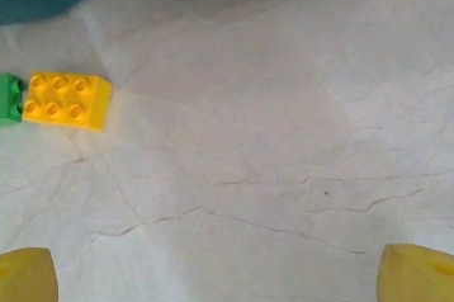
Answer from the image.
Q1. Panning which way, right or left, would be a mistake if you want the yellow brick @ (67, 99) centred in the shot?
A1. Right

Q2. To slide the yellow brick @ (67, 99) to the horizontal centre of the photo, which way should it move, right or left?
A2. Right

